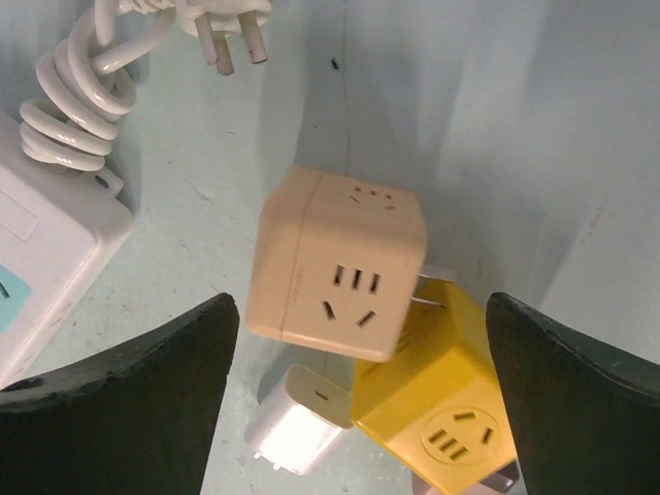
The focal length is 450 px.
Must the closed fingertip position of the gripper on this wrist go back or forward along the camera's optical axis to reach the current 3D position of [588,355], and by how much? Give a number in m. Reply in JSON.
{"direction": "back", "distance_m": 0.063}

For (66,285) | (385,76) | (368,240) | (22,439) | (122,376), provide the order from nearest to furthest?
(22,439) → (122,376) → (368,240) → (385,76) → (66,285)

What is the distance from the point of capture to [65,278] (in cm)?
19.8

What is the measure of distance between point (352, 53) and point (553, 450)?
6.05 inches

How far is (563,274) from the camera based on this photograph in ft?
0.665

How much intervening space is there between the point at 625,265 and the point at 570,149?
0.064m

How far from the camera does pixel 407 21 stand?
6.71 inches

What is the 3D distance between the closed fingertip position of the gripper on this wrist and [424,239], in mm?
31

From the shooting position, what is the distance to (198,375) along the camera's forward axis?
11.8cm

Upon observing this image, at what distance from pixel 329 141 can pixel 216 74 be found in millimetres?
54

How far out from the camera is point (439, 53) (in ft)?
0.568

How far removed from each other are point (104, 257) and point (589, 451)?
0.199 m

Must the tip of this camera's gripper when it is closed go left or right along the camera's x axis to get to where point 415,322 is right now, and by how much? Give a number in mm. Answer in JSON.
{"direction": "right", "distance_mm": 27}

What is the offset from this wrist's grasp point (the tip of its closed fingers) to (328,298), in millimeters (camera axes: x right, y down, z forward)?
(-10, 0, 7)

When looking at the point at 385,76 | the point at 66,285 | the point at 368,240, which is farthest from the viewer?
the point at 66,285

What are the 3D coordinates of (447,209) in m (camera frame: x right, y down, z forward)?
(0.053, -0.017, 0.197)

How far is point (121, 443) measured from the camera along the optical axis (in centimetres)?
8.4

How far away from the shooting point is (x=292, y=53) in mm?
180

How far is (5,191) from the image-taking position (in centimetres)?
18.4

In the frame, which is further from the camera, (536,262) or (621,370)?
(536,262)

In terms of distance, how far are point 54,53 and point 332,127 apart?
0.108 m

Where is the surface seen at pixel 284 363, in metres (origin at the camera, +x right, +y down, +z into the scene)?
(-0.024, 0.062, 0.240)

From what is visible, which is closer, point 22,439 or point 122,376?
point 22,439

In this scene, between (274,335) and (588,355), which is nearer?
(588,355)

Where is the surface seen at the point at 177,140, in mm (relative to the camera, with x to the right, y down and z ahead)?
(-66, -47, 200)

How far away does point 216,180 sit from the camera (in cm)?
20.5

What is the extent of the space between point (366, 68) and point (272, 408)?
0.164m
